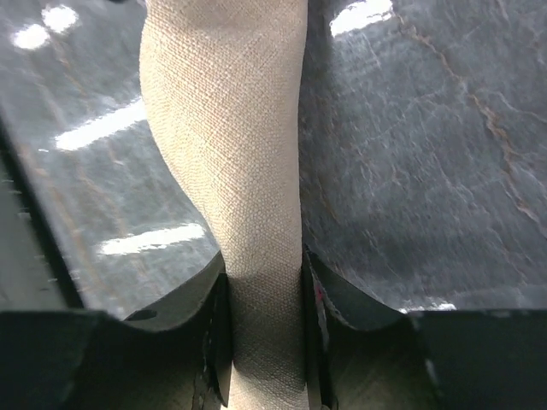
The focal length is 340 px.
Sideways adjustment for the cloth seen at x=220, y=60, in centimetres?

Should be 1.2 centimetres to the left.

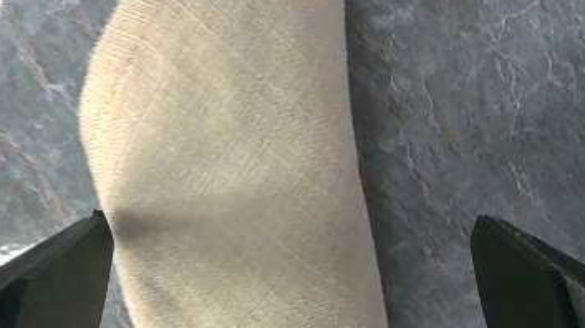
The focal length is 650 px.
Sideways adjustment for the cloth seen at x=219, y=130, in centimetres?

Should be 1.5 centimetres to the left.

